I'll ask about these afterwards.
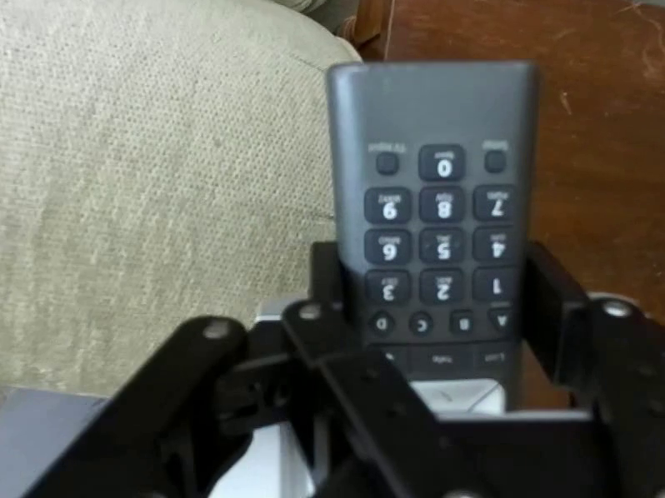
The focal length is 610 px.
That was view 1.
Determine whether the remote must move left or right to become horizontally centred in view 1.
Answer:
left
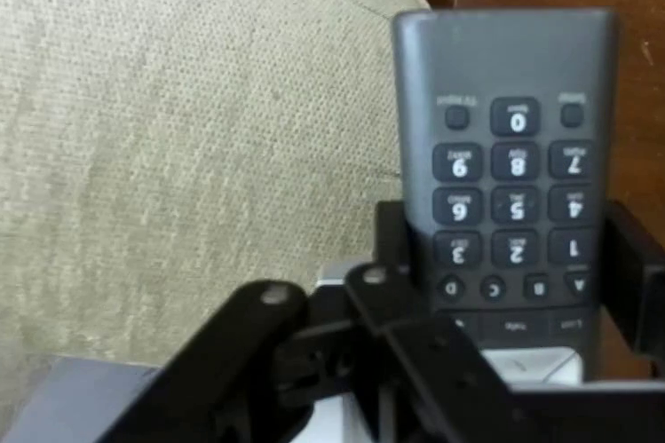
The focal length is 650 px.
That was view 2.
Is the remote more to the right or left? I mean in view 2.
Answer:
right
